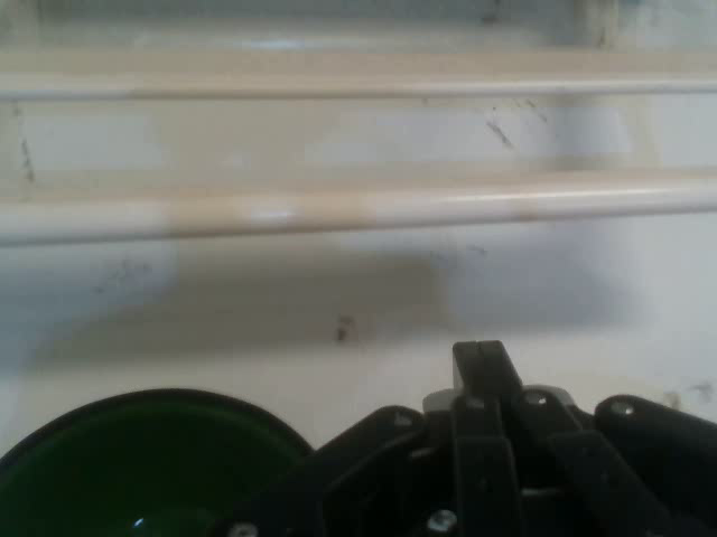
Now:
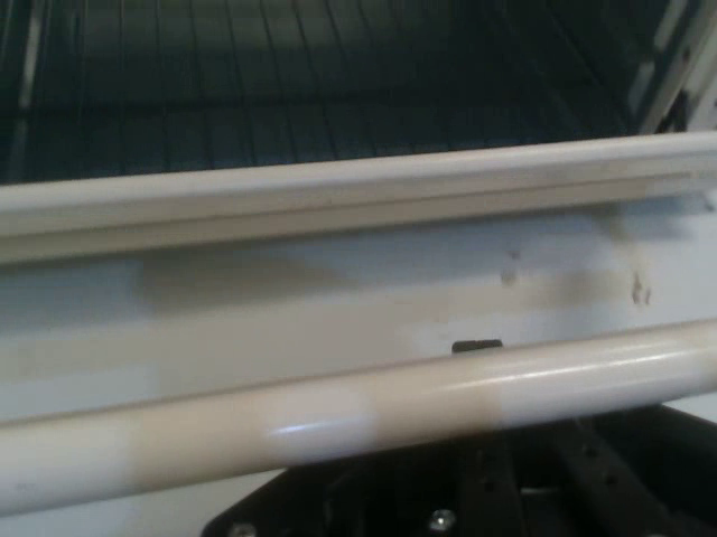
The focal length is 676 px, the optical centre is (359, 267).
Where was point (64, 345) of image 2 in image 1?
[90, 28]
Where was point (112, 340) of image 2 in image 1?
[131, 29]
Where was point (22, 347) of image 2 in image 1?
[55, 25]
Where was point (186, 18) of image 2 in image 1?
out of view
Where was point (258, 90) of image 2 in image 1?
out of view
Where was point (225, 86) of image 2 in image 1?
out of view
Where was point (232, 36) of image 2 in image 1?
out of view
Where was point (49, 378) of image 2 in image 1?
[78, 52]
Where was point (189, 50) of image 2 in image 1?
out of view
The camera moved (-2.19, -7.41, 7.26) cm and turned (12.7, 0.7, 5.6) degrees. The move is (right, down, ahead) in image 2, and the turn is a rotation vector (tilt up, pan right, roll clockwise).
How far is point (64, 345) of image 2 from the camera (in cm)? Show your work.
In image 1: (90, 28)
Lens distortion: small
With the camera's turn undone = (90, 28) rotated by (-12.7, -0.7, -5.6) degrees = (79, 212)
Shift in y = 212 − 345 = -133 px
Pixels from centre = 212 − 267 = -55 px
Depth = (focal length × move down − pixels from centre × move ahead) ÷ shift = (676 × (-7.41) − (-55) × 7.26) ÷ (-133) = (-5009.16 − (-399.3)) ÷ (-133) = -4609.86 ÷ (-133) = 34.7 cm
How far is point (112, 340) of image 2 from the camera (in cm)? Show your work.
In image 1: (131, 29)
Lens distortion: small
With the camera's turn undone = (131, 29) rotated by (-12.7, -0.7, -5.6) degrees = (119, 209)
Shift in y = 209 − 340 = -131 px
Pixels from centre = 209 − 267 = -58 px
Depth = (focal length × move down − pixels from centre × move ahead) ÷ shift = (676 × (-7.41) − (-58) × 7.26) ÷ (-131) = (-5009.16 − (-421.08)) ÷ (-131) = -4588.08 ÷ (-131) = 35.0 cm
